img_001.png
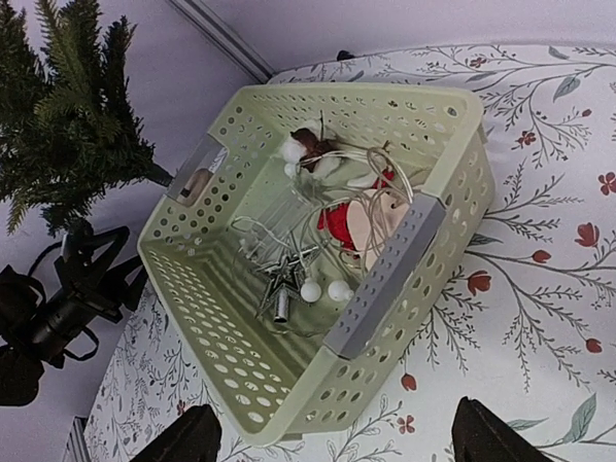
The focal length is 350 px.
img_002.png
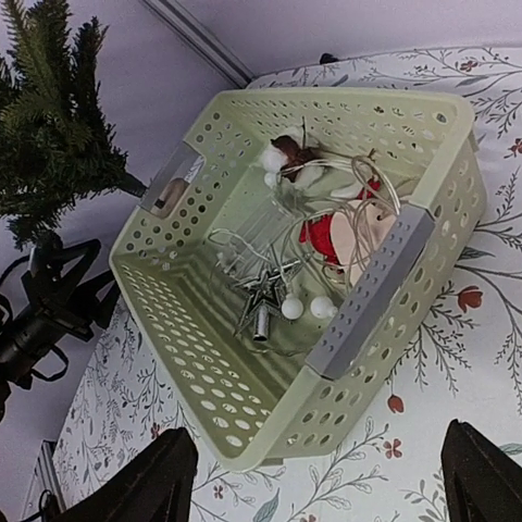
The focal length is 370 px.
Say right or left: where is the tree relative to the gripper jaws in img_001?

left

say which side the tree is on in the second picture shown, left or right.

left

